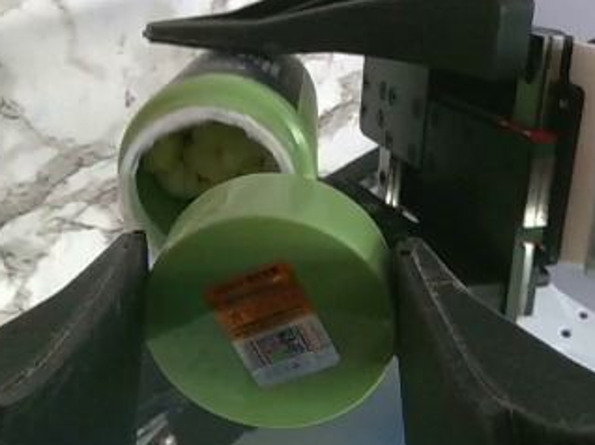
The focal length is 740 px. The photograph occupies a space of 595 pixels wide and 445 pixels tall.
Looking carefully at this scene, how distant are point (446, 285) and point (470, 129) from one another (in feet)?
0.340

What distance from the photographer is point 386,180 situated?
26.2cm

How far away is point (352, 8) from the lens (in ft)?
0.652

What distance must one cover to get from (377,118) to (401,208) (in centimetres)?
3.3

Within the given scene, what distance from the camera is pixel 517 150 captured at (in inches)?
7.30

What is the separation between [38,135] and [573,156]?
25.6 centimetres

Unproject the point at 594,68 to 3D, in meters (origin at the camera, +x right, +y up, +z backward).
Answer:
(0.073, 0.038, -0.175)

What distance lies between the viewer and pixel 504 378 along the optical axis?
7.5 cm

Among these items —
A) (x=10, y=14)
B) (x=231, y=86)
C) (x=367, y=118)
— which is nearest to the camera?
(x=231, y=86)

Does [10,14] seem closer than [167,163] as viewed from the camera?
No

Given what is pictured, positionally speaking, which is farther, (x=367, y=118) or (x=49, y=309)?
(x=367, y=118)

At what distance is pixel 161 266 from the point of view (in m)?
0.132

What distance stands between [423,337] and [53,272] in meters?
0.314

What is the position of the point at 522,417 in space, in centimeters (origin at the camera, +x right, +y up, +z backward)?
(1.7, -1.4, -5.5)

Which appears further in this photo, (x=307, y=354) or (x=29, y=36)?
(x=29, y=36)

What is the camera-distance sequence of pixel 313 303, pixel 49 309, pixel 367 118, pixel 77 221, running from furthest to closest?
pixel 77 221
pixel 367 118
pixel 313 303
pixel 49 309

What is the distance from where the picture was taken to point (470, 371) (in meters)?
0.079

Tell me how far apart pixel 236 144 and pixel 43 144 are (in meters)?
0.209

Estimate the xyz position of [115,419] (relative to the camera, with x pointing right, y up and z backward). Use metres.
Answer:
(-0.025, -0.027, -0.105)

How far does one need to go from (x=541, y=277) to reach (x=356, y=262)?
0.095m

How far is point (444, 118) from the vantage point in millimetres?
215

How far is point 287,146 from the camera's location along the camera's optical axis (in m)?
0.167

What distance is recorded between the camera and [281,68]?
20.6 centimetres
